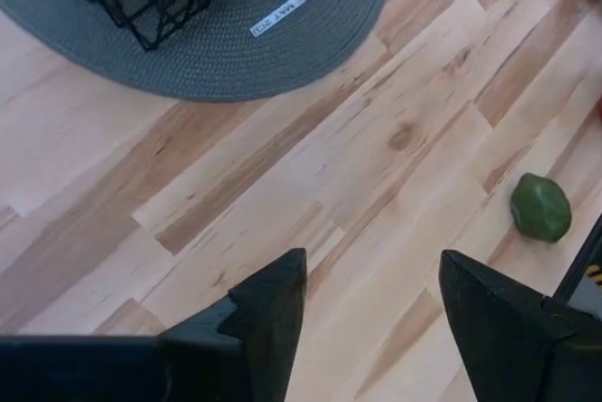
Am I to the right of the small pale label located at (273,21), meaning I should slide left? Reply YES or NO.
YES.

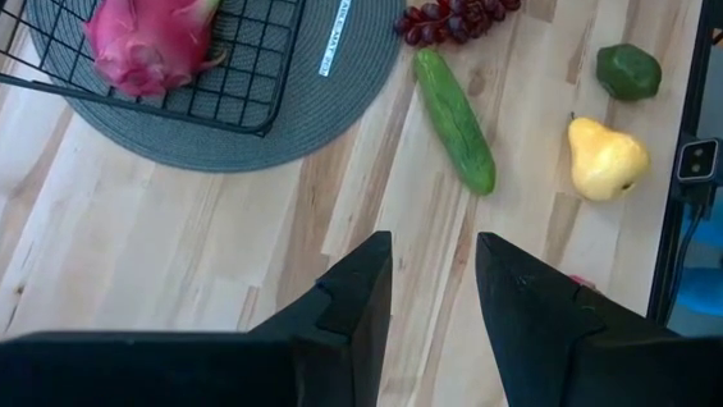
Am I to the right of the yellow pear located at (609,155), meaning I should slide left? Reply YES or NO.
NO.

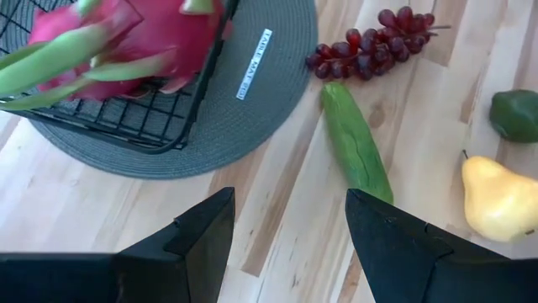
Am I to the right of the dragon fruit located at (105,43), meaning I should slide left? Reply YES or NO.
YES.

